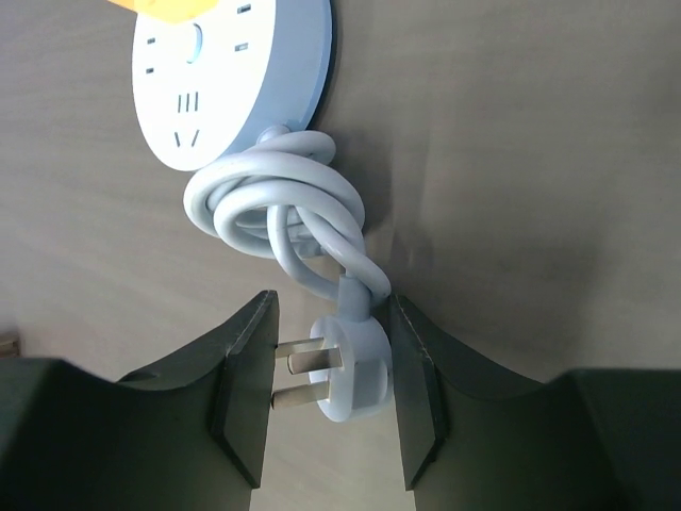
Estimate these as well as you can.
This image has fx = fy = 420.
The depth at the spot at pixel (566, 284) is 117 millimeters.
Between the spot at pixel (338, 94) and the spot at pixel (441, 204), the one closer to the camera is the spot at pixel (441, 204).
Between the spot at pixel (475, 207) and the spot at pixel (282, 467), the lens is nearest to the spot at pixel (475, 207).
Measured from the camera, the spot at pixel (132, 347) is 279 millimeters away.
The photo places the spot at pixel (321, 324) at a depth of 144 millimeters.
